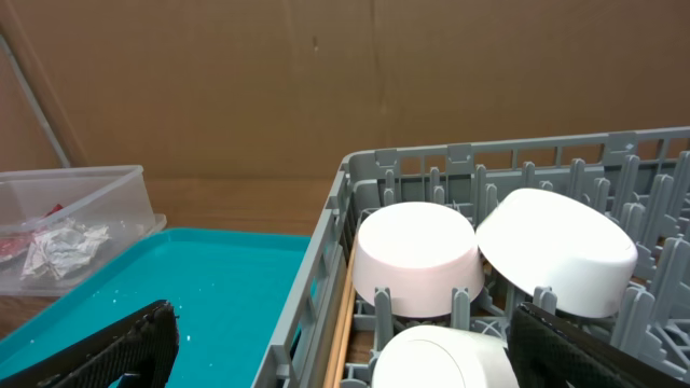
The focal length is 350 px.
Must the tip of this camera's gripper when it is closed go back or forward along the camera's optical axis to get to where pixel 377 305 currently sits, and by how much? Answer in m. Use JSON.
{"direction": "forward", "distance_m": 0.138}

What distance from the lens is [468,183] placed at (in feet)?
1.501

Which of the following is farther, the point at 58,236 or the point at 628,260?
the point at 58,236

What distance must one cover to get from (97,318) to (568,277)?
454 mm

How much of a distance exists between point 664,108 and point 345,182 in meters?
0.449

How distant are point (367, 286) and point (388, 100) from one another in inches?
14.62

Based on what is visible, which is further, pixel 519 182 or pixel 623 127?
pixel 623 127

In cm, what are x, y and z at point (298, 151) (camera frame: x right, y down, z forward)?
(-8.3, -7.8, 66.3)

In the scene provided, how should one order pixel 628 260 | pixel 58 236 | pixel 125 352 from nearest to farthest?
pixel 125 352, pixel 628 260, pixel 58 236

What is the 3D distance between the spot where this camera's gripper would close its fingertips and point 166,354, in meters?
0.046

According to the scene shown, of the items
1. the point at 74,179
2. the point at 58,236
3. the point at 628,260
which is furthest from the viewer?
the point at 74,179

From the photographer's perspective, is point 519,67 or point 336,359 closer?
point 336,359

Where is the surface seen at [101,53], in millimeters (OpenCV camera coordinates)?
(-488, -283, 704)

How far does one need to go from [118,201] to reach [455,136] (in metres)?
0.510

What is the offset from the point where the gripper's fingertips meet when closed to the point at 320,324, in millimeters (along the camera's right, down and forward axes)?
(-15, 63, 162)

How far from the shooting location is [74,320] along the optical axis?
0.382m

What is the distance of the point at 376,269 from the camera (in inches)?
10.67

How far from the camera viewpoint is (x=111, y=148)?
2.675ft

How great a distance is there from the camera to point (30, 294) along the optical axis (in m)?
0.439

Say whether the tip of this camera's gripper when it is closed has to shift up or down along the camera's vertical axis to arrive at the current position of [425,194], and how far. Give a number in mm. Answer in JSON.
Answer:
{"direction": "up", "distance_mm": 32}

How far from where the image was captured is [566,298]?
23.9 centimetres

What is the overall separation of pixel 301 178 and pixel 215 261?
0.890ft

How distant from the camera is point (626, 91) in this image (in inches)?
18.60

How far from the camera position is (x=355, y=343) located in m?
0.308

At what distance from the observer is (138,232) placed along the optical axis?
1.721ft

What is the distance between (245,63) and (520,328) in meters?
0.630

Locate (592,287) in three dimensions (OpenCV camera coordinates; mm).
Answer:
(170, 64, 235)
